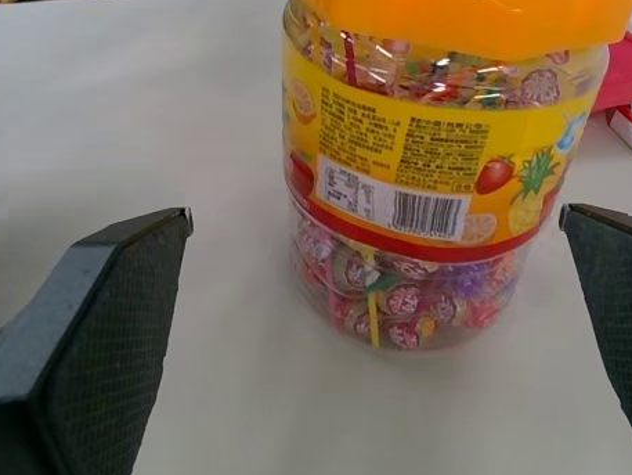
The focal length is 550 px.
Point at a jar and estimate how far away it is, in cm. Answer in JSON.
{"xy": [459, 0], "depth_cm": 17.5}
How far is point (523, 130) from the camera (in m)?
0.21
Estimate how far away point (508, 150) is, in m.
0.21
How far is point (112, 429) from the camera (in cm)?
6.8
